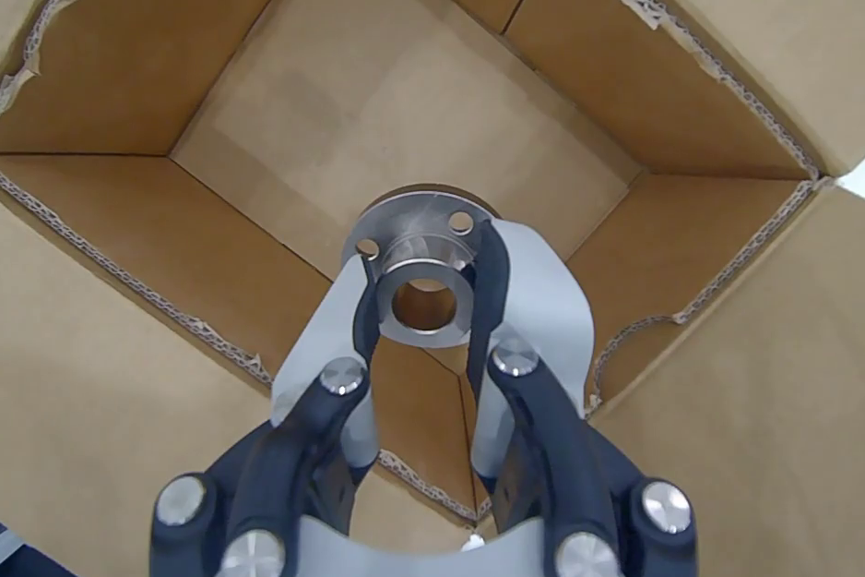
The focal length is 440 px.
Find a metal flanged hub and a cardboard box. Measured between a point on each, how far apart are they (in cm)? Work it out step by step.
Metal flanged hub: at (419, 236), depth ~ 12.8 cm
Cardboard box: at (193, 26), depth ~ 25.1 cm
Offset in the image plane ~ 19.0 cm
Depth offset = 25.1 - 12.8 = 12.3 cm
Distance = sqrt(offset in the image plane**2 + depth offset**2) = sqrt(19.0**2 + 12.3**2) = 22.6 cm
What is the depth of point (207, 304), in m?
0.222
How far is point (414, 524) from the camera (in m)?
0.214
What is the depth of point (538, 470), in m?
0.074
